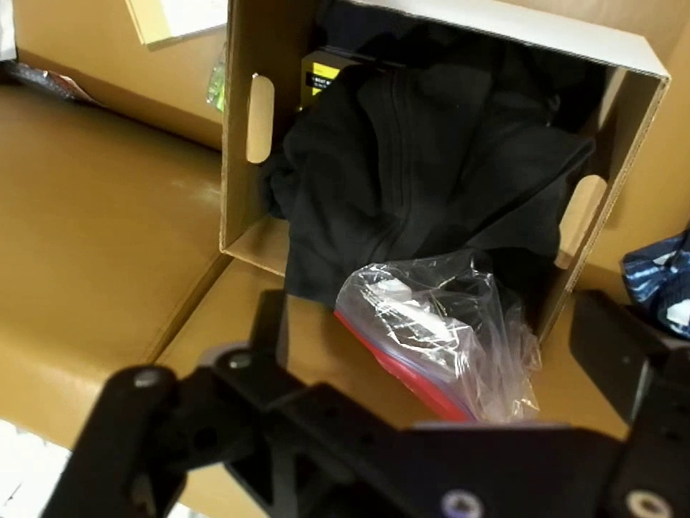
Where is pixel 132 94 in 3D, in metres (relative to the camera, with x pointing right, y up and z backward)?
(-0.355, 0.274, -0.875)

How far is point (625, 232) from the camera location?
2.552 feet

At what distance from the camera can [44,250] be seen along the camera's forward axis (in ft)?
2.112

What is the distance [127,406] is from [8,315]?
1.932ft

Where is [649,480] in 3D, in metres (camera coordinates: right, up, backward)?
(0.042, -0.031, -0.074)

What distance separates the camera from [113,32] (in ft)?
2.748

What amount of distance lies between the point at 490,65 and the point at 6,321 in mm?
587

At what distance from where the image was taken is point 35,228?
2.176 ft

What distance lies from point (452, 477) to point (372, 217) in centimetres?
50.7

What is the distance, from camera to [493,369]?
506 millimetres

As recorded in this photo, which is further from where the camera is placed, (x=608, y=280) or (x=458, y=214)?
(x=608, y=280)

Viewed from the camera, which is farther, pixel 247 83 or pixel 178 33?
pixel 178 33

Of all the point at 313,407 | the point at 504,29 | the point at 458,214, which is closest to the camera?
the point at 313,407

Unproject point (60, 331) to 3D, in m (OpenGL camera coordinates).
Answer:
(-0.316, -0.080, -0.579)

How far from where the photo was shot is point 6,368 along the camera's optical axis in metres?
0.588

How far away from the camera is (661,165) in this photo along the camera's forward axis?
725mm

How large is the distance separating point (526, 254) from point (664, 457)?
51.6 cm

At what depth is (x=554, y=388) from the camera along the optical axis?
0.652 meters

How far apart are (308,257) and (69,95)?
59.8cm

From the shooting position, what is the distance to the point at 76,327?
0.585 m

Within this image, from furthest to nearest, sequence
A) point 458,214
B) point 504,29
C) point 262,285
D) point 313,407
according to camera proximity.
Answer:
point 262,285
point 458,214
point 504,29
point 313,407

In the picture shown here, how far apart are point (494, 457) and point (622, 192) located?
0.769 metres

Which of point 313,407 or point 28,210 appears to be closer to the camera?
point 313,407
